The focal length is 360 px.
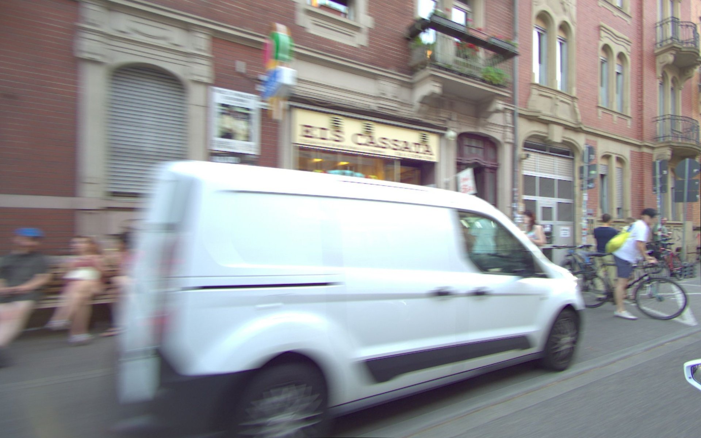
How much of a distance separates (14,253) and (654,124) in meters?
18.9

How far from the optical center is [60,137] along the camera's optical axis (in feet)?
16.0

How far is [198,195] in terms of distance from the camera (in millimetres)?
1959

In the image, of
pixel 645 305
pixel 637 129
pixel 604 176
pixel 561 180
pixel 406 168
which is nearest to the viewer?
pixel 645 305

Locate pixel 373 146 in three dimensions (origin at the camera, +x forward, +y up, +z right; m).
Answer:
(7.42, 1.48, 0.42)

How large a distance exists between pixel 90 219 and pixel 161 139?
151 centimetres

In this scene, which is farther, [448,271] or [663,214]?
[663,214]

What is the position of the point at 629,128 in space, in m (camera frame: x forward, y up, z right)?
(13.34, 3.33, 10.25)

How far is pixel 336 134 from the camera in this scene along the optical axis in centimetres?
701

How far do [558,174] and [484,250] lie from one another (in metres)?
10.0

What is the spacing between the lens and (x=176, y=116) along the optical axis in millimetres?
5797

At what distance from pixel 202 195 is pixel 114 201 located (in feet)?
13.3

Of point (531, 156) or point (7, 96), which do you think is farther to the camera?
point (531, 156)

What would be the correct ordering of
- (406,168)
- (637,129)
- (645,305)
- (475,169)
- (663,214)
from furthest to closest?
(663,214), (637,129), (475,169), (406,168), (645,305)

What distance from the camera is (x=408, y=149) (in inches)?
310

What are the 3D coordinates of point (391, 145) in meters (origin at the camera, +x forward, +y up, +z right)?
(7.63, 1.55, 0.81)

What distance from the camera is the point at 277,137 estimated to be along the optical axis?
641 centimetres

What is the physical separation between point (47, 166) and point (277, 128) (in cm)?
329

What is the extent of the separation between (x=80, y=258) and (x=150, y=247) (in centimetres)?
362

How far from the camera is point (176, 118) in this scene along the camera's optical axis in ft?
19.1

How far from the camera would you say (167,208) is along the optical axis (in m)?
1.88

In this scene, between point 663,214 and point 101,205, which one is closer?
point 101,205

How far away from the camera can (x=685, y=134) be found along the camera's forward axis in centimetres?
1391
